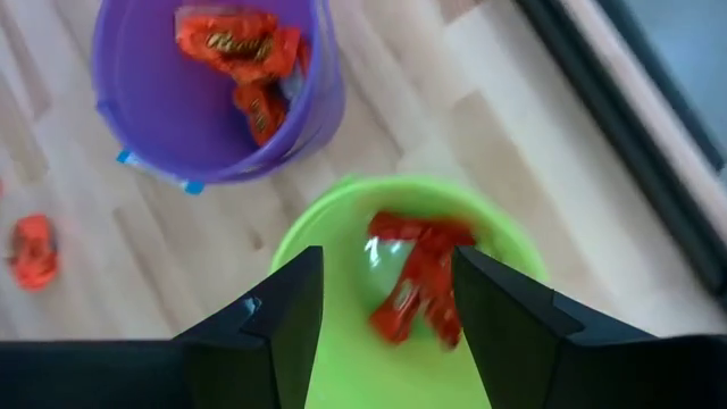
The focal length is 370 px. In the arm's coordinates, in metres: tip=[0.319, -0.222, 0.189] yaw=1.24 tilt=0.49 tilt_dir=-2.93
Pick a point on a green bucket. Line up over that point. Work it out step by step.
Green bucket: pixel (372, 375)
Where the gripper would land: (435, 242)
Gap right in the image ≈ -0.041 m
Gap up in the image ≈ -0.088 m
Image right, in the arm's axes = (cos(yaw), sin(yaw)) = (cos(1.24), sin(1.24)) = (0.325, 0.946)
Image up, in the arm's axes = (-sin(yaw), cos(yaw)) = (-0.946, 0.325)
Move = gap right · image right + gap up · image up = -0.041 · (0.325, 0.946) + (-0.088) · (-0.946, 0.325) = (0.070, -0.067) m
Target = tip + move = (0.319, -0.222) + (0.070, -0.067) = (0.389, -0.289) m
Length of the move = √(0.070² + (-0.067)²) = 0.097 m
Lined up before the move (within 0.02 m)? 0.097 ≥ 0.02, so no
